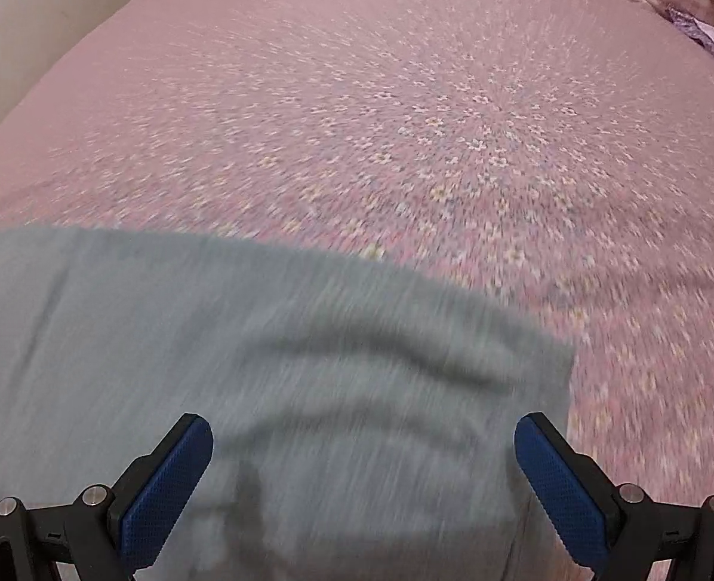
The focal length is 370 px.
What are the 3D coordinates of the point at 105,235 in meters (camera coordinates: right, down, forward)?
(-0.154, -0.036, 0.186)

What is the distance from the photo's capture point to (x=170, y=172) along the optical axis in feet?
0.685

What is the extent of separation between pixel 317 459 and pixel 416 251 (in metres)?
0.098

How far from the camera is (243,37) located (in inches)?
11.78

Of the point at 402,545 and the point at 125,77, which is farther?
the point at 125,77

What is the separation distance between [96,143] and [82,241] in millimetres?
122

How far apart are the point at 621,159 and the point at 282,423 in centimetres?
25.0

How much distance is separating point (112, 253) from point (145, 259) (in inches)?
1.14

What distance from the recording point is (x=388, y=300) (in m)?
0.146

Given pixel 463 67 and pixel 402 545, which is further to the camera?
pixel 463 67

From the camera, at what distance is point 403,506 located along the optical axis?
11.3 centimetres

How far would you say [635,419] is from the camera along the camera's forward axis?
0.119m

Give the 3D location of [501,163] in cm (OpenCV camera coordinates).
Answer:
(8.1, -7.3, 18.8)

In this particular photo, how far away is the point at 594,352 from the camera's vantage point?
134 millimetres

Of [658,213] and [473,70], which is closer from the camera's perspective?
[658,213]

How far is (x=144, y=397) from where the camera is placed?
0.141m

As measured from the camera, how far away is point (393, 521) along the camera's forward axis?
0.364 ft

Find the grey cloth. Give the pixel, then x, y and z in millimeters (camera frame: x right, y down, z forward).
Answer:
(244, 363), at (-46, 29, 144)
